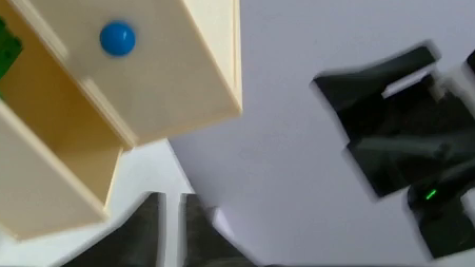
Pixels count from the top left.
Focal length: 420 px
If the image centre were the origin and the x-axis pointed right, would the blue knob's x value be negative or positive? negative
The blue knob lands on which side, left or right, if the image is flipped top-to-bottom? left
